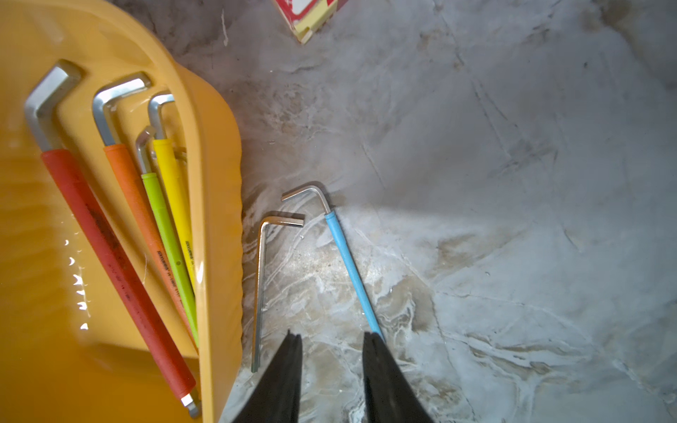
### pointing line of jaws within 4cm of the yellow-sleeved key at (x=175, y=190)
No

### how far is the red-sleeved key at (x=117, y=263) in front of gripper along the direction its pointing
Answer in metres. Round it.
About 0.07m, forward only.

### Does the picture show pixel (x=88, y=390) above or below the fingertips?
Pixel (x=88, y=390) appears below the fingertips in the picture.

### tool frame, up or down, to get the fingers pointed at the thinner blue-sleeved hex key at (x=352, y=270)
Go down.

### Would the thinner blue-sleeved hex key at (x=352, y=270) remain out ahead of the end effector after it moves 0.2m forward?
No

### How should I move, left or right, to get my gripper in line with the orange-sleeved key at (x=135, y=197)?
Should be left.

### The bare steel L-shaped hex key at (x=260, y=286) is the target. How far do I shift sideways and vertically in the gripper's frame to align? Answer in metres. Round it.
The gripper should go 0.06m to the left and 0.04m down.

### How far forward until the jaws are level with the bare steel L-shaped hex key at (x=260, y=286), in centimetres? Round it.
Roughly 7cm ahead of the tips.

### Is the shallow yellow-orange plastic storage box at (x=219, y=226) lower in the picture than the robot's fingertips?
No.

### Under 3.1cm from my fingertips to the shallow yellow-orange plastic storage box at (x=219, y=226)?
No

